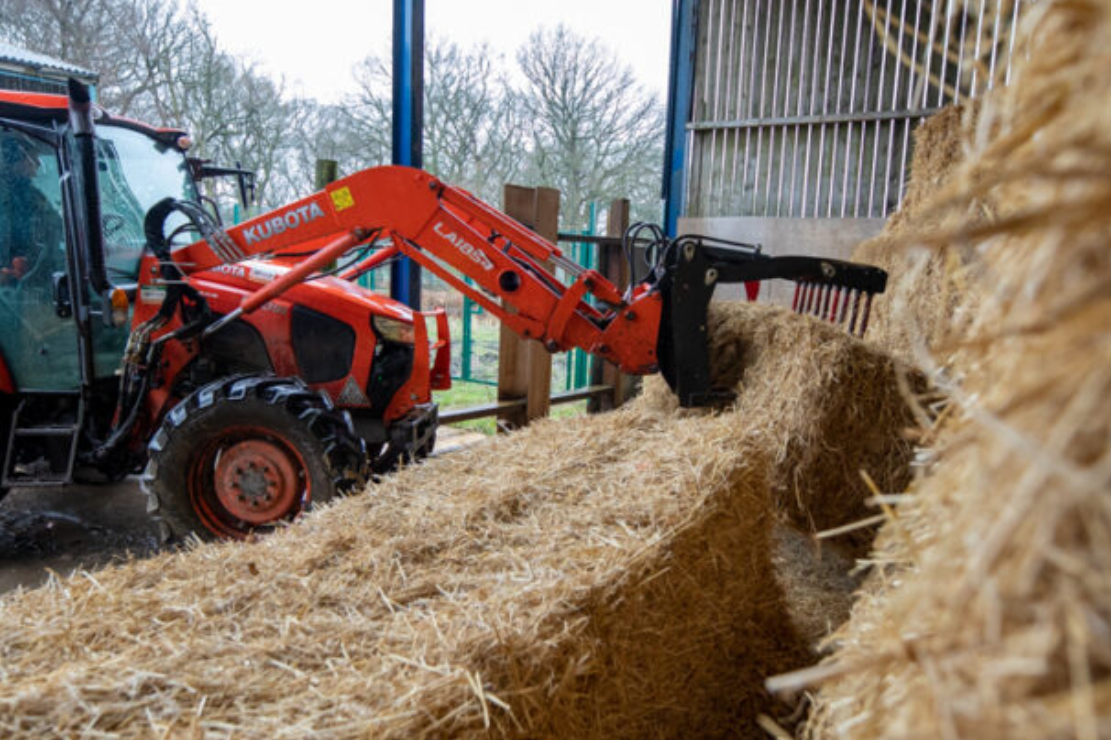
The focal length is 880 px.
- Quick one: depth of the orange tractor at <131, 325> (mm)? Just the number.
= 4751
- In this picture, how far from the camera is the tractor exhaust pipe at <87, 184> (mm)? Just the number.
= 4457
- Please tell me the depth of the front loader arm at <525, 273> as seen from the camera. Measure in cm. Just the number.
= 465.4
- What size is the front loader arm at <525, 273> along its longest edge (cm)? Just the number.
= 370.0
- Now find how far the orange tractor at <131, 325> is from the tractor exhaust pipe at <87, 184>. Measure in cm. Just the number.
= 76.6
